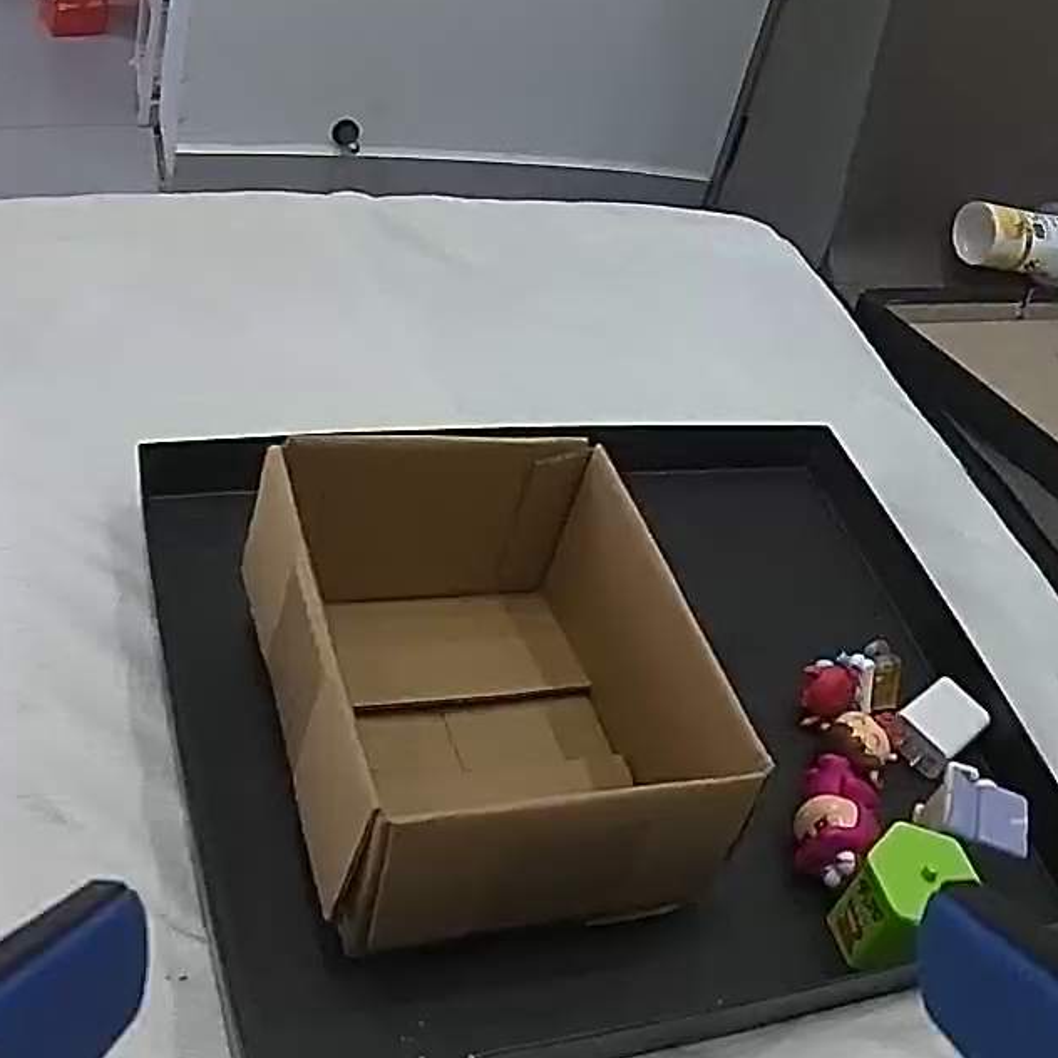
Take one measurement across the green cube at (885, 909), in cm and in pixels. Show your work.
Physical span ≈ 6.8 cm
Opposite edges: (845, 958), (947, 836)
Span in pixels = √((947 - 845)² + (958 - 836)²) = 159 px
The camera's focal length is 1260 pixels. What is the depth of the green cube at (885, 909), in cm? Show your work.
Distance = focal length × physical span / span in pixels = 1260 × 6.8 / 159 = 53.9 cm
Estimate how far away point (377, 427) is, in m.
0.717
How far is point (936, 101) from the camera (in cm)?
105.8
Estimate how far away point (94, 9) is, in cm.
213.9
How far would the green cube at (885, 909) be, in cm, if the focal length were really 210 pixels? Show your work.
Distance = focal length × physical span / span in pixels = 210 × 6.8 / 159 = 9.0 cm
